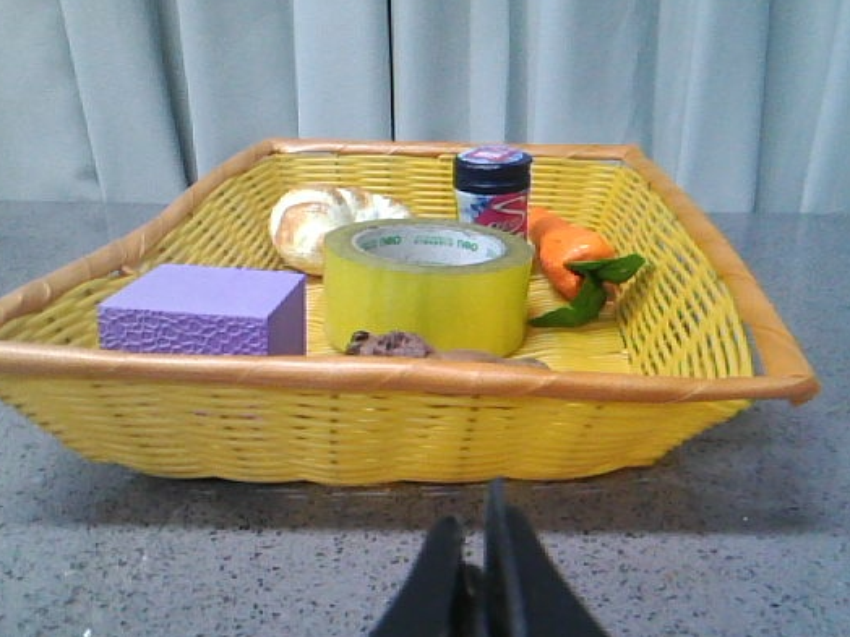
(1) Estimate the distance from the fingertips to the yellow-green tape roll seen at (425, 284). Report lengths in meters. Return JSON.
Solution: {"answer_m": 0.267}
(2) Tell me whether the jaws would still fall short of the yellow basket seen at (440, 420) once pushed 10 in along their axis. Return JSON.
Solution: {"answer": false}
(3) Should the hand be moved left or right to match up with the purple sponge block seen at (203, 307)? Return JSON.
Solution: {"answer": "left"}
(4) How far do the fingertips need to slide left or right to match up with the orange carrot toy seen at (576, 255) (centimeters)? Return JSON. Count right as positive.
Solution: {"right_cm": 5.9}
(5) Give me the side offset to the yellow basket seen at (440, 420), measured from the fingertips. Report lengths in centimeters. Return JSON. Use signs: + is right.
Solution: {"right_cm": -1.2}
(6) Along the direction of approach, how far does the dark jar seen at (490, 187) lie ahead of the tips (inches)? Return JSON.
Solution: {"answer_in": 15.1}
